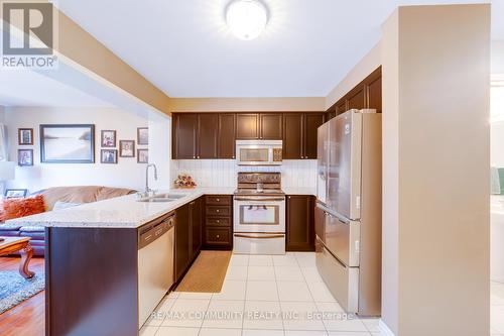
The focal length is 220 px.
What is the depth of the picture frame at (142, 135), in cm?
437.5
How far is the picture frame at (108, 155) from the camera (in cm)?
438.7
